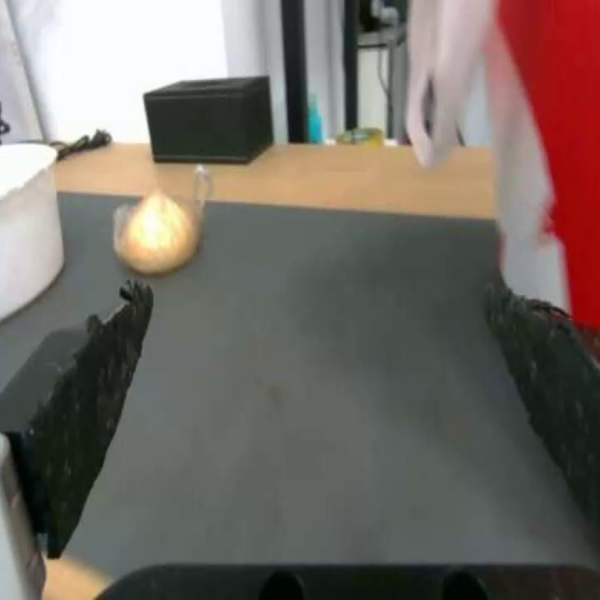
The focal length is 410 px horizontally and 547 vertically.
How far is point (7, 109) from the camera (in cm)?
96.1
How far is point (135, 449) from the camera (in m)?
0.274
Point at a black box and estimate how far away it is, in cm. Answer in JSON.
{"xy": [209, 119], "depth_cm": 70.3}
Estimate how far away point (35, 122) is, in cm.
98.2
